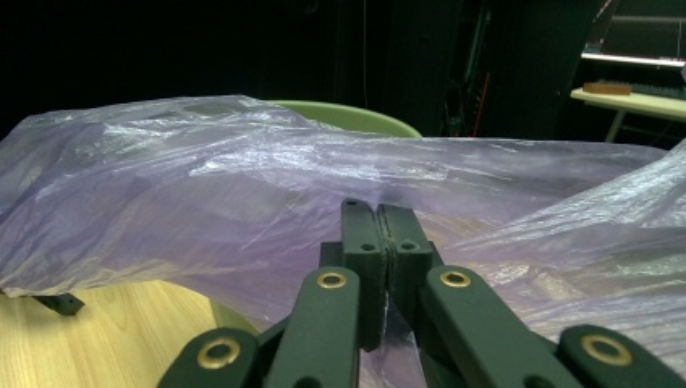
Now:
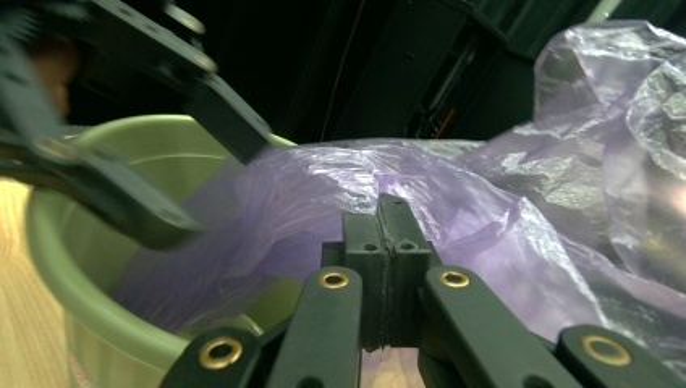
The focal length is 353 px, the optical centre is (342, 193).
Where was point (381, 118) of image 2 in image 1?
[417, 105]
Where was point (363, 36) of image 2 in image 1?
[375, 37]
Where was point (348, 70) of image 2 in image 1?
[372, 73]
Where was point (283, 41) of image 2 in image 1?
[308, 70]
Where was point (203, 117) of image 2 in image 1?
moved
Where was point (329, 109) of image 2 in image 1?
hidden
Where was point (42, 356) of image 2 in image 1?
[189, 305]
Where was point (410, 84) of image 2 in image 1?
[434, 63]
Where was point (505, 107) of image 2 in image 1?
[540, 49]
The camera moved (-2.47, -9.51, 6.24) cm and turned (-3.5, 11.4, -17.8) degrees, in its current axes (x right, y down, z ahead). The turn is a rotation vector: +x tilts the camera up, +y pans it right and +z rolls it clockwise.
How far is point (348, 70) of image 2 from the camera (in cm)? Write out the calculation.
Match in image 1: (372, 73)
Lens distortion: small
Corrected for the turn = (372, 73) rotated by (3.5, -11.4, 17.8) degrees = (342, 54)
Disparity in y = 54 - 70 = -16 px
Pixels from centre = 54 - 193 = -139 px
Depth = (focal length * move down - pixels from centre * move ahead) / disparity = (353 * (-9.51) - (-139) * 6.24) / (-16) = (-3357.03 - (-867.36)) / (-16) = -2489.67 / (-16) = 155.6 cm
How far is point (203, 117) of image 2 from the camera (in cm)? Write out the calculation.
Match in image 1: it moved, so can't triangulate
Depth by eye ~ 16.4 cm
